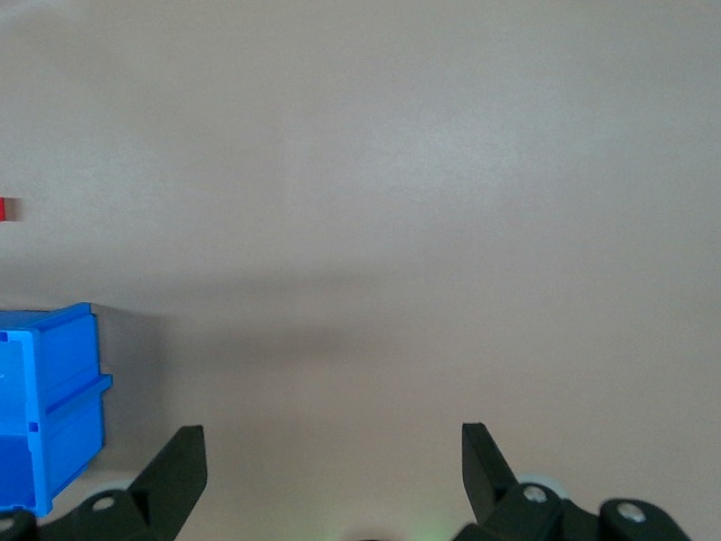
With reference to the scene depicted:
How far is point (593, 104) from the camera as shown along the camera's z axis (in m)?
0.594

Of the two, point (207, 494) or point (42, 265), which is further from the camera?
point (207, 494)

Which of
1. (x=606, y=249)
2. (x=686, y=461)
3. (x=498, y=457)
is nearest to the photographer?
(x=498, y=457)

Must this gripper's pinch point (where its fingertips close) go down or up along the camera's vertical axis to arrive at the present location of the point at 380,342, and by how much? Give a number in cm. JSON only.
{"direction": "down", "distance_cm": 4.5}

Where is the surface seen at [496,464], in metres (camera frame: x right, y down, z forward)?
(0.037, 0.053, 0.119)

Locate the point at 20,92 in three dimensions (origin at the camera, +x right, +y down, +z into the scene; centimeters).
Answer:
(-49.1, -25.7, 62.1)

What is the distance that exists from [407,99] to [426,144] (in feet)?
0.220

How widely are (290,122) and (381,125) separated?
12.9 cm

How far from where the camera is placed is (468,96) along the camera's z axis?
1.966 ft

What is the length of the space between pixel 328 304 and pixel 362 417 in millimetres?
186

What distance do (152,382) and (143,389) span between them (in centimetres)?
2.0

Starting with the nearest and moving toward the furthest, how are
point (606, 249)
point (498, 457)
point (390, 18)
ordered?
1. point (498, 457)
2. point (390, 18)
3. point (606, 249)

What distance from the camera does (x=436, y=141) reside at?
2.004 feet

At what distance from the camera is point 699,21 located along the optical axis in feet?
1.878

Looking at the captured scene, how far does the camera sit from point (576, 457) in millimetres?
676

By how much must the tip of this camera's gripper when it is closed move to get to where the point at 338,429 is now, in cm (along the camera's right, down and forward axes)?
(-2.7, 18.8, 51.9)

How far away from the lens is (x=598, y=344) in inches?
25.46

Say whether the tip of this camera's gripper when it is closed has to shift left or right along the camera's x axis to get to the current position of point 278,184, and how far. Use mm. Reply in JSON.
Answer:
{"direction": "left", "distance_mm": 110}

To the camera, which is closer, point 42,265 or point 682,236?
point 682,236

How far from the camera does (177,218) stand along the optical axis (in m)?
0.641

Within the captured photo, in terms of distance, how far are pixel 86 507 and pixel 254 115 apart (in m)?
0.590

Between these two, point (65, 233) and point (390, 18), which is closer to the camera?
point (390, 18)

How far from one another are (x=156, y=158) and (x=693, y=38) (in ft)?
2.479

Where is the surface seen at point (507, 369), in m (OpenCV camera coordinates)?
(0.219, 0.146, 0.658)

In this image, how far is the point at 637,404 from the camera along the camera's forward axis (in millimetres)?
659

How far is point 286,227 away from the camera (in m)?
0.637

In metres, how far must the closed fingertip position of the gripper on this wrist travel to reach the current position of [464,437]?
0.055
